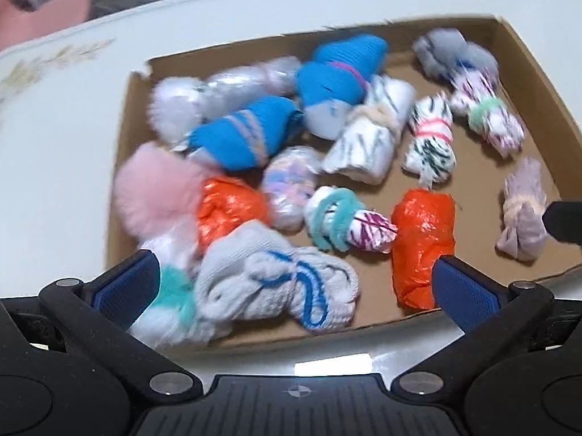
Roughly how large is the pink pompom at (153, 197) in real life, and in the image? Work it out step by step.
Real size ≈ 5.7 cm
Edge pixels: (134, 237), (174, 154)
Apparent size = √((174 − 134)² + (237 − 154)²) = 92 px
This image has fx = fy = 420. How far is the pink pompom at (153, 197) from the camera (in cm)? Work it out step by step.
Distance from the camera = focal length × real size ÷ apparent size = 420 × 5.7 ÷ 92 = 26.0 cm
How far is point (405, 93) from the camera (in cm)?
29.2
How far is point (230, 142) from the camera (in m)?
0.27
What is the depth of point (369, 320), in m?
0.24
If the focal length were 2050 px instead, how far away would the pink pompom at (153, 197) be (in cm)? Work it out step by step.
Distance from the camera = focal length × real size ÷ apparent size = 2050 × 5.7 ÷ 92 = 127.0 cm
